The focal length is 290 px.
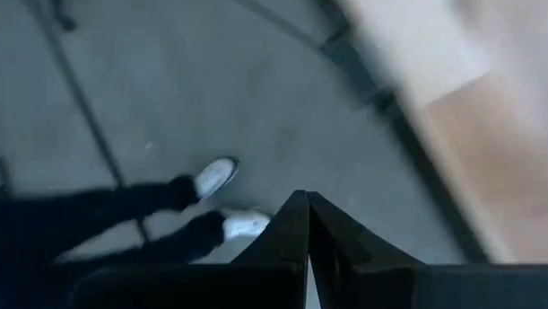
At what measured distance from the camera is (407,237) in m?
0.229

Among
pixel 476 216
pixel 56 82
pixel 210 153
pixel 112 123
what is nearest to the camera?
pixel 476 216

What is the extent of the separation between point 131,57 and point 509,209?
1533 mm

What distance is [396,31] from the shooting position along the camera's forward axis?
0.674 feet

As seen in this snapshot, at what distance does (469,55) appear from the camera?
0.189 m

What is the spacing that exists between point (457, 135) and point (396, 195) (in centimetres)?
6.2

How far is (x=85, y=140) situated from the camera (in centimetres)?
165.3

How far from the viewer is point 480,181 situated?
0.198m

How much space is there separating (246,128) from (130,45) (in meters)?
0.734

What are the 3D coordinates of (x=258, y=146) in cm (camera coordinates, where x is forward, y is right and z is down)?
(113.8, -5.9, -3.0)

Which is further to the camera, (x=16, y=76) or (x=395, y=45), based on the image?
(x=16, y=76)

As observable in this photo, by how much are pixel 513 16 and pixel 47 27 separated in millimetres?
2129

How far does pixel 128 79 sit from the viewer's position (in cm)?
141.4

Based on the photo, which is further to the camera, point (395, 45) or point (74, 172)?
point (74, 172)

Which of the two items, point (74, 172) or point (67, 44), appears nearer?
point (67, 44)

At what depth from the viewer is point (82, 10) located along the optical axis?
147.3cm

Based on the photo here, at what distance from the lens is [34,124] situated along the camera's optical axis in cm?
186.6

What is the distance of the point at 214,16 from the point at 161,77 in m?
0.379

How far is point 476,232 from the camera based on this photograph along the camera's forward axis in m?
0.204

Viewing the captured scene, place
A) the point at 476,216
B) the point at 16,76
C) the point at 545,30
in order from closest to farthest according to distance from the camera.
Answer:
the point at 545,30 < the point at 476,216 < the point at 16,76

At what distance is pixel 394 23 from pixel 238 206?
3.584ft

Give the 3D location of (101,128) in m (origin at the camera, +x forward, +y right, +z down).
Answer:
(1.567, -0.925, -0.137)

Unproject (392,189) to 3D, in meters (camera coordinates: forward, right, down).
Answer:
(0.227, 0.093, 0.027)
